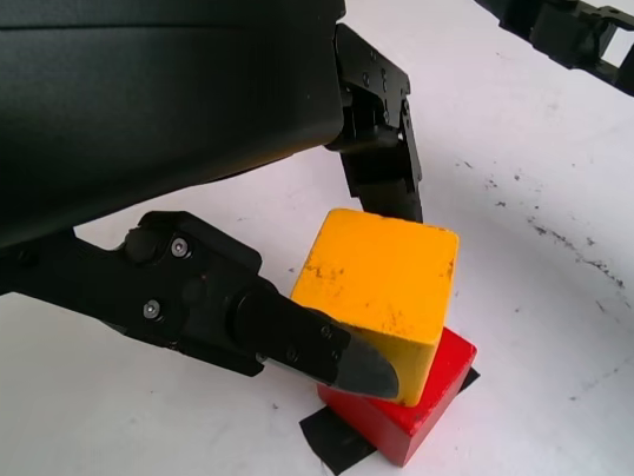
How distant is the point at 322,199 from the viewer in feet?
0.944

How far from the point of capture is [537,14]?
180 mm

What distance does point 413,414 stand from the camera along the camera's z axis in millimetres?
175

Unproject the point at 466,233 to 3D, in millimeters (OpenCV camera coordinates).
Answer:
(92, -3, 288)

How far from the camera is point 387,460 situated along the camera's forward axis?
8.24 inches

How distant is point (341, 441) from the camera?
0.211m

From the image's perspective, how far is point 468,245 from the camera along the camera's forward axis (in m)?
0.284

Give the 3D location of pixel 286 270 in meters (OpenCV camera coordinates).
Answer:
(-0.017, 0.018, 0.254)

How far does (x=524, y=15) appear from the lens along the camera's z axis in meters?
0.184

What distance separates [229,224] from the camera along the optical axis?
0.890ft

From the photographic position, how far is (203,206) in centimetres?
27.8

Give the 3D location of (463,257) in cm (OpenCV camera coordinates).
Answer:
(8.7, 1.2, 27.8)
